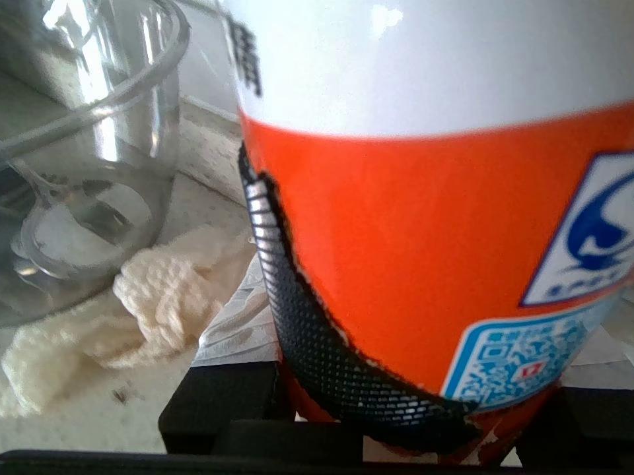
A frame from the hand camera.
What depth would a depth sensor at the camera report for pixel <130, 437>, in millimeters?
I'd say 157 millimeters.
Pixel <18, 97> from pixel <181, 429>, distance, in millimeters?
It's about 331 millimeters.
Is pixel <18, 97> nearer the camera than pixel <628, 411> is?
no
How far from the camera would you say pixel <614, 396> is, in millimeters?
I'd estimate 74 millimeters.
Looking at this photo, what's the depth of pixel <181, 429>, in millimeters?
It's roughly 75 millimeters from the lens.
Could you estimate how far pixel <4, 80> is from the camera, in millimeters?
That's 330 millimeters.
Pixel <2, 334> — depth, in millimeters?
Roughly 190 millimeters.
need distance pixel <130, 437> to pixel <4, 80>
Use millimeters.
About 298 millimeters.
